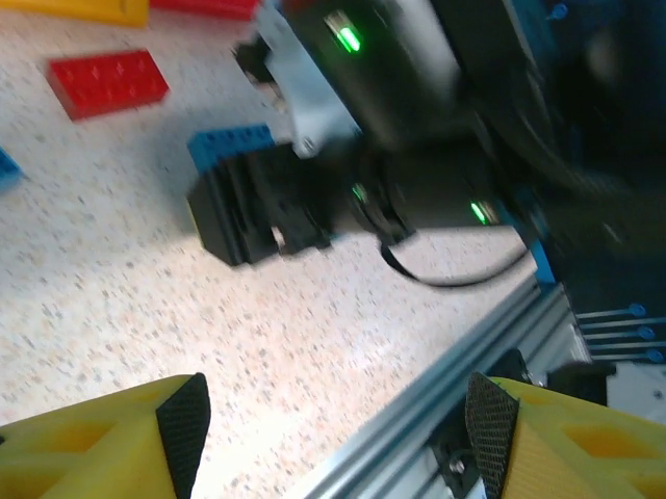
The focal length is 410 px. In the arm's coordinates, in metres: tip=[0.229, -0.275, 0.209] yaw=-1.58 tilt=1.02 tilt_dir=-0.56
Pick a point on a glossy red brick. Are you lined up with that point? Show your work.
Glossy red brick: pixel (94, 85)
Going straight down, the gripper lands at: (121, 392)
Gap right in the image: about -0.052 m
Gap up in the image: about 0.180 m
Image right, in the arm's axes = (cos(yaw), sin(yaw)) = (cos(-1.58), sin(-1.58)) = (-0.009, -1.000)
Image up, in the arm's axes = (-sin(yaw), cos(yaw)) = (1.000, -0.009)
Move = gap right * image right + gap up * image up = -0.052 * (-0.009, -1.000) + 0.180 * (1.000, -0.009) = (0.180, 0.050) m
New position = tip + move = (0.229, -0.275) + (0.180, 0.050) = (0.409, -0.225) m
Distance to move = sqrt(0.180^2 + 0.050^2) = 0.187 m
Lined up (within 0.02 m)? 0.187 >= 0.02, so no
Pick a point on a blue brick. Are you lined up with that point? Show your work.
Blue brick: pixel (211, 146)
Going straight down, the gripper lands at: (121, 392)
Gap right in the image: about 0.026 m
Gap up in the image: about 0.166 m
Image right, in the arm's axes = (cos(yaw), sin(yaw)) = (cos(-1.58), sin(-1.58)) = (-0.009, -1.000)
Image up, in the arm's axes = (-sin(yaw), cos(yaw)) = (1.000, -0.009)
Move = gap right * image right + gap up * image up = 0.026 * (-0.009, -1.000) + 0.166 * (1.000, -0.009) = (0.166, -0.027) m
New position = tip + move = (0.229, -0.275) + (0.166, -0.027) = (0.395, -0.302) m
Distance to move = sqrt(0.166^2 + (-0.027)^2) = 0.168 m
Lined up (within 0.02 m)? 0.168 >= 0.02, so no
